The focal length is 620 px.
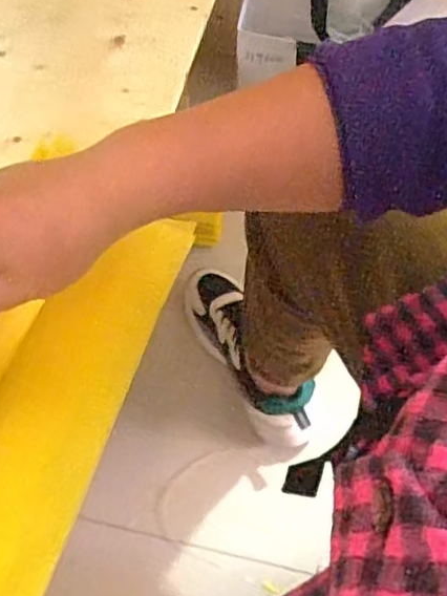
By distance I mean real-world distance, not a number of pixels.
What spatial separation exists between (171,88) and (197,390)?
437mm

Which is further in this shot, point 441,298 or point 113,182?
point 441,298

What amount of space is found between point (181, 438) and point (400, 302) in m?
0.464

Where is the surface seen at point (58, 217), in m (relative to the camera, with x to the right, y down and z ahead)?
(-0.078, -0.038, 0.288)

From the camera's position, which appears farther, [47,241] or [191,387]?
[191,387]

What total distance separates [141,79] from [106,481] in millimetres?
492

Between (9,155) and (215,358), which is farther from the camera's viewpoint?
(215,358)

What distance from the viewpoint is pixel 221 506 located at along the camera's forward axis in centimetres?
80.9

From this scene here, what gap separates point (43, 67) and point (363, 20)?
2.036ft

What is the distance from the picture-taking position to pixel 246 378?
757 millimetres

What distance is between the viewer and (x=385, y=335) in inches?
17.40

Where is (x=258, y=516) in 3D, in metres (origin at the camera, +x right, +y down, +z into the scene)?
(0.042, 0.261, 0.802)

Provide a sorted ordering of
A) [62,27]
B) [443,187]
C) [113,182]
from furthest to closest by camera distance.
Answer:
[62,27] → [443,187] → [113,182]

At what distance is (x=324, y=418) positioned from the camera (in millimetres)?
780

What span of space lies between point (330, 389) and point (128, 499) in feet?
0.915

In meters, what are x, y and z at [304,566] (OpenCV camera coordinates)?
(0.094, 0.306, 0.775)

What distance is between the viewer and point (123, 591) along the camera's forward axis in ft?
2.518

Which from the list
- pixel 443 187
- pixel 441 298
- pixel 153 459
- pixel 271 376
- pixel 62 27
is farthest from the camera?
pixel 153 459

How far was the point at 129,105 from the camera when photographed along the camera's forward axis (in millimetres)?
542

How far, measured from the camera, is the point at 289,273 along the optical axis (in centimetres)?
51.9

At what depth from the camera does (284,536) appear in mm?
791

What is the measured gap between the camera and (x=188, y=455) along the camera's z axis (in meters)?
0.819

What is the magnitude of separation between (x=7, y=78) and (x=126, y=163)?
0.341 m
